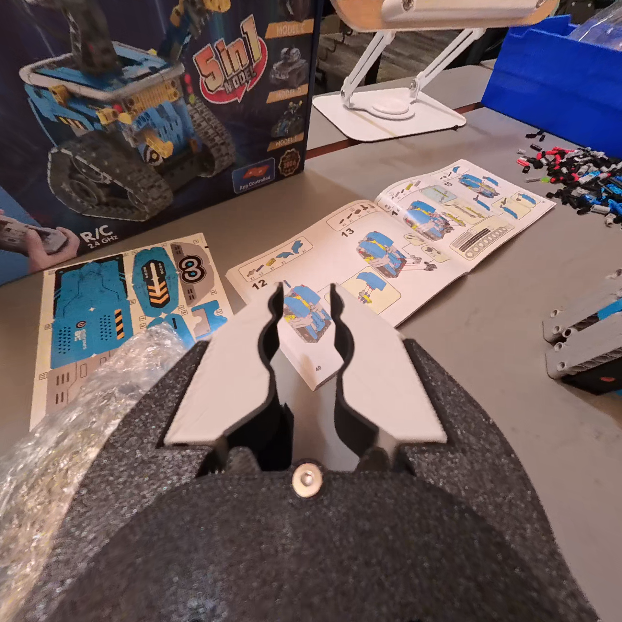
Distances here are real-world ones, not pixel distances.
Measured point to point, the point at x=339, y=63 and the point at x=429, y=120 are 3042 mm apart.
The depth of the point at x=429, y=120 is 426 mm.
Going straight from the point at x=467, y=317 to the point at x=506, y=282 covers 64 mm.
